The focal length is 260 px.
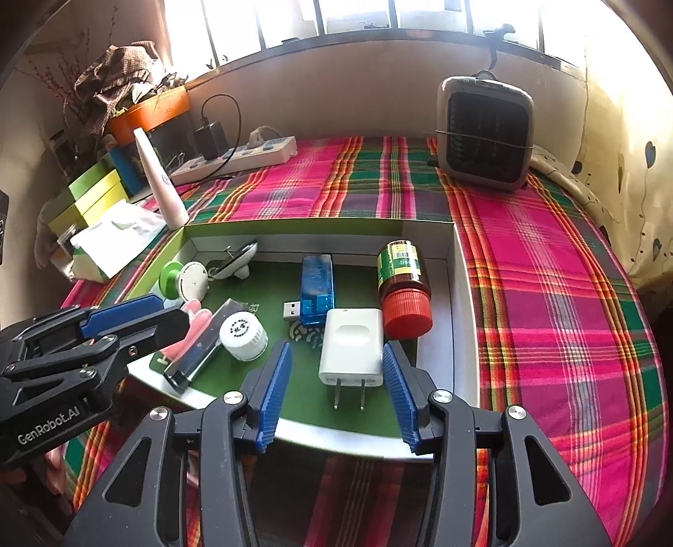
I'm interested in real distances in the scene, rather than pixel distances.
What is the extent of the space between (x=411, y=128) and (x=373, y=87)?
10.7cm

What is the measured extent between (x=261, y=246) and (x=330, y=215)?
0.078 meters

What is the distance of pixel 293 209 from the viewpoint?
0.270m

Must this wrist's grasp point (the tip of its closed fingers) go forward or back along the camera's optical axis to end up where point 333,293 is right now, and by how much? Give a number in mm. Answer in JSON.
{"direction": "forward", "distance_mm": 37}

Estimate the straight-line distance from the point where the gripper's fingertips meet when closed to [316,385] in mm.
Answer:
27

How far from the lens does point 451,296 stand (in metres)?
0.160

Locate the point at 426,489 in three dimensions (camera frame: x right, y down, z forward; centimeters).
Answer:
(4.5, 10.2, 9.1)

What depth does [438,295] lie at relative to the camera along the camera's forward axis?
16.7 centimetres

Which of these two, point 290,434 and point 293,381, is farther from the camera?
point 293,381

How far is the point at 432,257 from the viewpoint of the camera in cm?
18.7

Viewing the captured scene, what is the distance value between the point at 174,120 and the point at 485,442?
30.10 inches

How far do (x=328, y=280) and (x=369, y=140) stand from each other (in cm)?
35.2

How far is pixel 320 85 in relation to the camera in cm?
40.1

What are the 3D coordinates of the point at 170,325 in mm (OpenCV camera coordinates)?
(-84, 22, 112)

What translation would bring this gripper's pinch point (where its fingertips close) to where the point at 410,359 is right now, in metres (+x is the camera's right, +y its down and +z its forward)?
(0.043, 0.008, 0.012)

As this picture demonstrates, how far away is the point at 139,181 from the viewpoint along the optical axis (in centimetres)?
50.0

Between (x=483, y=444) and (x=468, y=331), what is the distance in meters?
0.066

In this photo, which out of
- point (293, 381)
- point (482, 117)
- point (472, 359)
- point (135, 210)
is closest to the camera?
point (472, 359)

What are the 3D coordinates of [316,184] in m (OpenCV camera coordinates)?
(-0.023, -0.124, 0.310)

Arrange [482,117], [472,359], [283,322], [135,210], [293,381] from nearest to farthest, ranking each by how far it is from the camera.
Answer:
[472,359]
[293,381]
[283,322]
[482,117]
[135,210]

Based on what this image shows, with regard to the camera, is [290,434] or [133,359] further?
[290,434]

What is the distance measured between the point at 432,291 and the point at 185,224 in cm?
30.8

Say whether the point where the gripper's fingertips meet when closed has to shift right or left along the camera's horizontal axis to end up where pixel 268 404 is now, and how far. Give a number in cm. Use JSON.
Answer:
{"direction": "left", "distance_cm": 2.3}

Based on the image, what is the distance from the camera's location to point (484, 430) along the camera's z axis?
0.062 m

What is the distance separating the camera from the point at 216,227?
0.212 m

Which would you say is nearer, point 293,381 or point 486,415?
point 486,415

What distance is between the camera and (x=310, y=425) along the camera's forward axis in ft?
0.404
